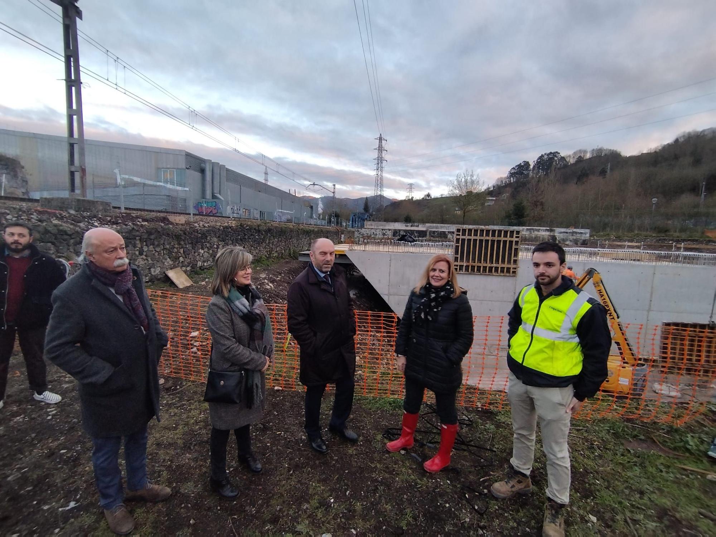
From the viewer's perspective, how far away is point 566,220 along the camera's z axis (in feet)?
114

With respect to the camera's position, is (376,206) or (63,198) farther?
(376,206)

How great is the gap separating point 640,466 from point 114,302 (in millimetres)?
4128

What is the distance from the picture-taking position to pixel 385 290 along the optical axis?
14.8 meters

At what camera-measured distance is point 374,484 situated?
229cm

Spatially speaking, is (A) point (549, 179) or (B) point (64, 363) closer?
(B) point (64, 363)

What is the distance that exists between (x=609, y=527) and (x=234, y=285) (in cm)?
294

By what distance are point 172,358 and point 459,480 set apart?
381 cm

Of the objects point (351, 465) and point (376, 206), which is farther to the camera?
point (376, 206)

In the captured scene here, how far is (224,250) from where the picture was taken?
2004 mm

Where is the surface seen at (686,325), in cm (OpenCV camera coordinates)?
(1392, 240, 1315)

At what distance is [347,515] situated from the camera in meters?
2.05

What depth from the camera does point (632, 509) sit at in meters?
2.18

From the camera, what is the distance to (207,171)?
33.3 meters

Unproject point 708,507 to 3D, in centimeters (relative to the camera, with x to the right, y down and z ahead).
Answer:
(252, 172, 224)

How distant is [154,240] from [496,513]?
31.3ft

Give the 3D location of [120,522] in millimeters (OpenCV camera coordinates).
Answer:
(-1402, 1502, 1833)

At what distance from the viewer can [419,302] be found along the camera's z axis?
2.45 m

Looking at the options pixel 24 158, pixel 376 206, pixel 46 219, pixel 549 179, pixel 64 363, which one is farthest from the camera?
pixel 376 206

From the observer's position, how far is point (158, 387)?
195cm

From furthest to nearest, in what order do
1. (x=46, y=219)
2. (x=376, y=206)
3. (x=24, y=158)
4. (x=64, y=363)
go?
(x=376, y=206) → (x=24, y=158) → (x=46, y=219) → (x=64, y=363)

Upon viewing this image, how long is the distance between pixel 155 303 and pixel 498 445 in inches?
227

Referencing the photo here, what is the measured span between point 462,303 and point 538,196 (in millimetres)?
44485
